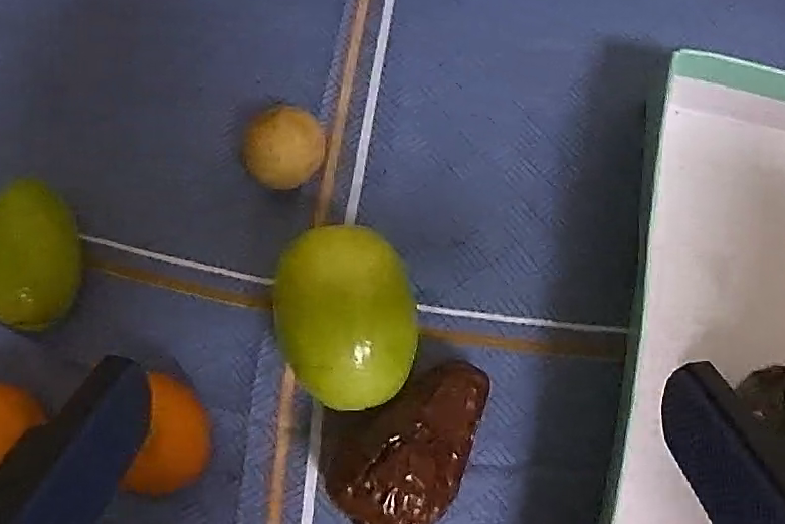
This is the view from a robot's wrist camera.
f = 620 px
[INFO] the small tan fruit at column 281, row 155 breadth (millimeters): 26
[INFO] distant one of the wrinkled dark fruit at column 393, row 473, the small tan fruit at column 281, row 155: small tan fruit
